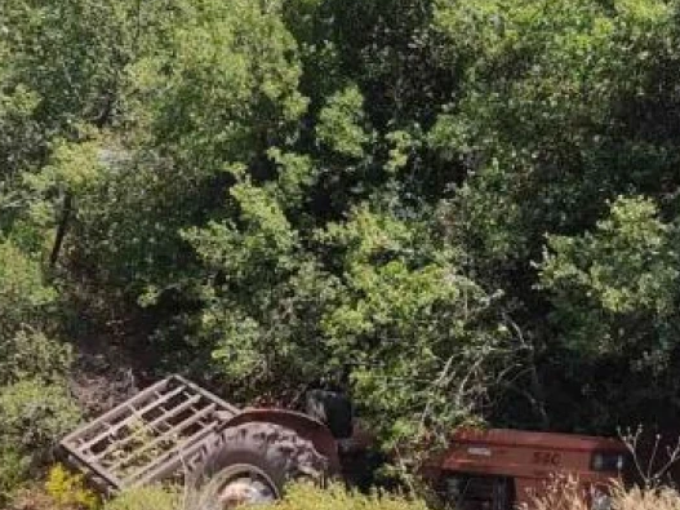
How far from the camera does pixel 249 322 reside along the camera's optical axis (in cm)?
1330

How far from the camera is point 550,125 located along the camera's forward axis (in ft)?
39.6

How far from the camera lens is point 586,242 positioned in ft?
34.5

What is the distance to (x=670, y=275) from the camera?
9.83 meters

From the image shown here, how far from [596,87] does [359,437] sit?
4.58 meters

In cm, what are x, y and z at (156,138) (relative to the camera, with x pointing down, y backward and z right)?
(-164, -1567, -257)

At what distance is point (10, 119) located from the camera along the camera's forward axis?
18.4m

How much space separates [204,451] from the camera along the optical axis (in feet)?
36.4

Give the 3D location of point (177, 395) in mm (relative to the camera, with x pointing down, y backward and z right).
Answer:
(1635, -13051, -1883)

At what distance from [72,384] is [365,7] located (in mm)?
6356

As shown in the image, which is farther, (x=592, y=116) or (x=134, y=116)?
(x=134, y=116)

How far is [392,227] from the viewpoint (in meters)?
12.3

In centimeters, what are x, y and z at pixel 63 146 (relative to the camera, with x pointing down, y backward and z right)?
(-159, -1633, -401)

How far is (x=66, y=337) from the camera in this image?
52.0ft

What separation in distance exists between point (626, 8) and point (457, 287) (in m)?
3.38

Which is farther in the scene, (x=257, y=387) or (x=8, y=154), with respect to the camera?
(x=8, y=154)

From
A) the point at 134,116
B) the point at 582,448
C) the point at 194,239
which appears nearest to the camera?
the point at 582,448

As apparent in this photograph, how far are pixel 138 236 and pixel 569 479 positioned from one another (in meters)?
8.21

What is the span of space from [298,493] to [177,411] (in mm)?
4056

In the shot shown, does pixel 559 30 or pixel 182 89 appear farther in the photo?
pixel 182 89

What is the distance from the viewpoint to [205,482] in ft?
34.0

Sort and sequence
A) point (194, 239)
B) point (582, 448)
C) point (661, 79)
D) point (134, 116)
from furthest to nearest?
point (134, 116) > point (194, 239) > point (661, 79) > point (582, 448)

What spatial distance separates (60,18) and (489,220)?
32.1 ft
